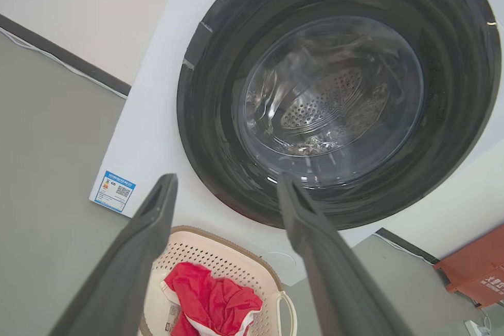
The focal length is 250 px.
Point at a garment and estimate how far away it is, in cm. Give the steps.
Location: (220, 304)
Opposite edges: (169, 299), (260, 299)
Size in the image = 260 - 169 = 91 px
True size ~ 20.4 cm
Depth = focal length * true size / size in the image = 250 * 20.4 / 91 = 56.0 cm
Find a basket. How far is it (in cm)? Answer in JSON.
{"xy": [195, 246], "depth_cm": 57.8}
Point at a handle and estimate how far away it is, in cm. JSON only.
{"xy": [284, 296], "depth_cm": 56.5}
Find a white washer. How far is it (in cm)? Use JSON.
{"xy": [145, 155], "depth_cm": 52.3}
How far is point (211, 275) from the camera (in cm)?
62.2
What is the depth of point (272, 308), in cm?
57.5
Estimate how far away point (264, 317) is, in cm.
57.7
